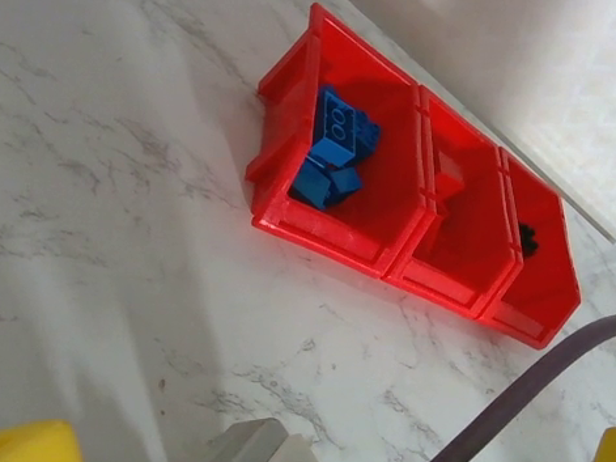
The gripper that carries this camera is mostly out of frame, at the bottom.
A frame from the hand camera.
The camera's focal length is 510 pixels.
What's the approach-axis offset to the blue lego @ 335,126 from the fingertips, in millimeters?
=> around 338 mm
